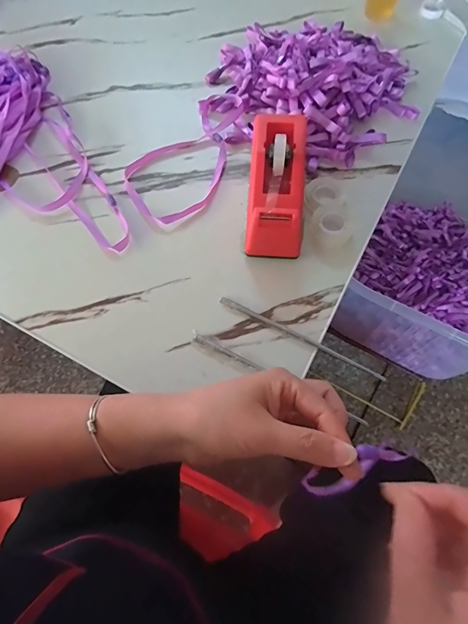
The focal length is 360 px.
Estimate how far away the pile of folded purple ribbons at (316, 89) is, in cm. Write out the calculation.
Endpoints: (199, 110), (418, 111)
True span ≈ 29.7 cm
Span in the image = sqrt((418 - 199)^2 + (111 - 110)^2) = 219 px
Distance from the camera = focal length * true span / span in the image = 360 * 29.7 / 219 = 48.8 cm
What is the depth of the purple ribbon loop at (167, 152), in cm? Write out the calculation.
Endpoints: (133, 203), (226, 147)
True span ≈ 13.6 cm
Span in the image = sqrt((226 - 133)^2 + (203 - 147)^2) = 109 px
Distance from the camera = focal length * true span / span in the image = 360 * 13.6 / 109 = 44.9 cm
